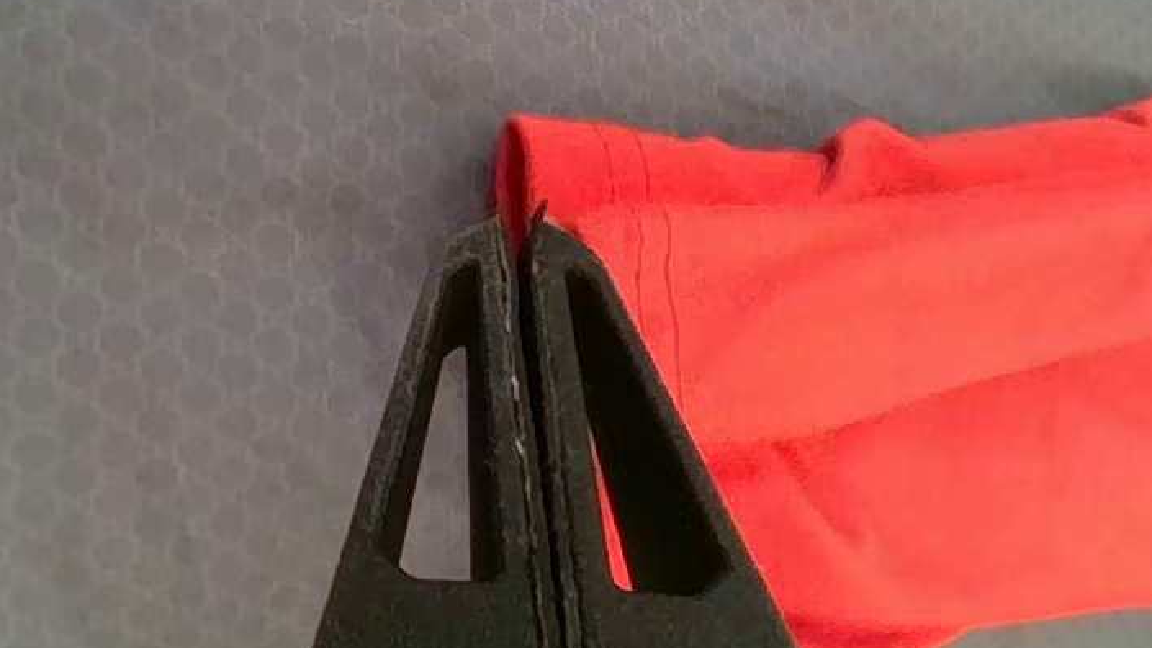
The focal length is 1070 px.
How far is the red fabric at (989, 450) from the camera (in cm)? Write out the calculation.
Real size ≈ 11.8 cm
Edges: (979, 131), (995, 623)
Apparent size = √((995 - 979)² + (623 - 131)²) = 492 px
Depth = focal length × real size / apparent size = 1070 × 11.8 / 492 = 25.7 cm
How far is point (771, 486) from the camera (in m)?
0.211
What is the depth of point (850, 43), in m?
0.252
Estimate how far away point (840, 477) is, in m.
0.225
